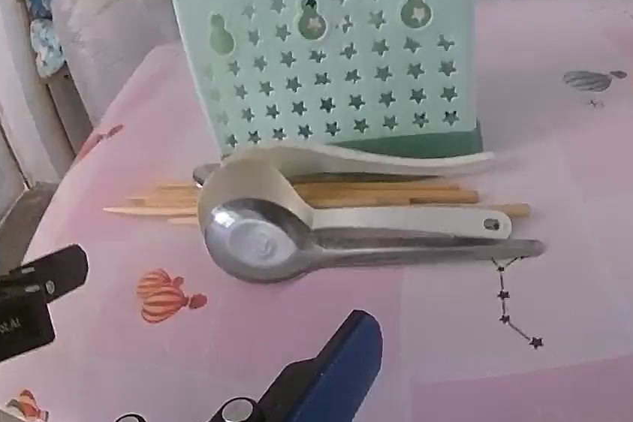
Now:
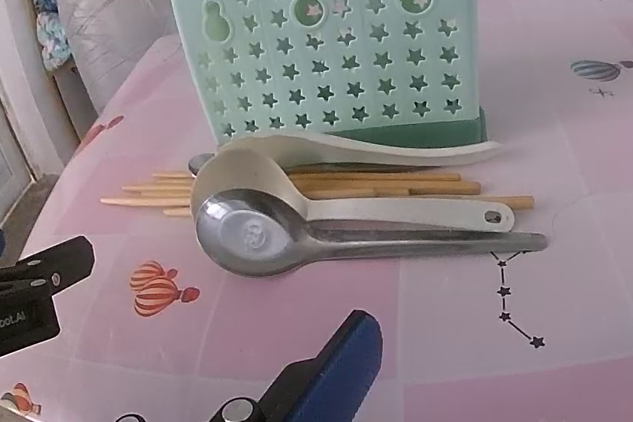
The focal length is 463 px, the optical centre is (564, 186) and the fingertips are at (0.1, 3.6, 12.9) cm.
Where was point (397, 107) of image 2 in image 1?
[397, 119]
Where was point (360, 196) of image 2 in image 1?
[362, 205]
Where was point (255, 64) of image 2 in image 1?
[259, 77]
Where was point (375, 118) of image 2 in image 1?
[375, 129]
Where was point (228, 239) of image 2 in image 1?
[236, 247]
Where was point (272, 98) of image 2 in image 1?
[275, 110]
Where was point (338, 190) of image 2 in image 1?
[341, 199]
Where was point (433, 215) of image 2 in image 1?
[434, 223]
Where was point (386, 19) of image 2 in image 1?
[387, 34]
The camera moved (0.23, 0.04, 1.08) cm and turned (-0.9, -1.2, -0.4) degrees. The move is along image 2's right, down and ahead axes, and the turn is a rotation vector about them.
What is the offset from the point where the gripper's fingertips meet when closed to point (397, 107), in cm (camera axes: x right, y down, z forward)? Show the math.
Match in image 1: (397, 119)
Lens distortion: small
With the camera's turn undone = (397, 119) rotated by (0.9, 1.2, 0.4) degrees = (408, 111)
Shift in x = 408 − 397 = 11 px
Pixels from centre = 408 − 564 = -156 px
Depth = (focal length × move right − pixels from centre × move ahead) / shift = (463 × 0.23 − (-156) × 1.08) / 11 = (106.49 − (-168.48)) / 11 = 274.97 / 11 = 25.0 cm
Right of the camera ≈ -9.5 cm
Down from the camera ≈ -4.5 cm
From the fingertips = (right, down, depth) − fingertips = (-9.5, -4.5, 25.0) − (0.1, 3.6, 12.9) = (-9.6, -8.1, 12.1) cm
Would closing now pinch that exact spot? no
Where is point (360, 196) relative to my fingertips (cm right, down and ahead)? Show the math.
Match in image 1: (362, 205)
Lens distortion: significant, but it mostly cancels in the depth
With the camera's turn undone = (362, 205) rotated by (0.9, 1.2, 0.4) degrees = (373, 196)
Shift in x = 373 − 360 = 13 px
Pixels from centre = 373 − 564 = -191 px
Depth = (focal length × move right − pixels from centre × move ahead) / shift = (463 × 0.23 − (-191) × 1.08) / 13 = (106.49 − (-206.28)) / 13 = 312.77 / 13 = 24.1 cm
Right of the camera ≈ -11.4 cm
Down from the camera ≈ 0.5 cm
From the fingertips = (right, down, depth) − fingertips = (-11.4, 0.5, 24.1) − (0.1, 3.6, 12.9) = (-11.5, -3.1, 11.2) cm
Would closing now pinch that exact spot? no
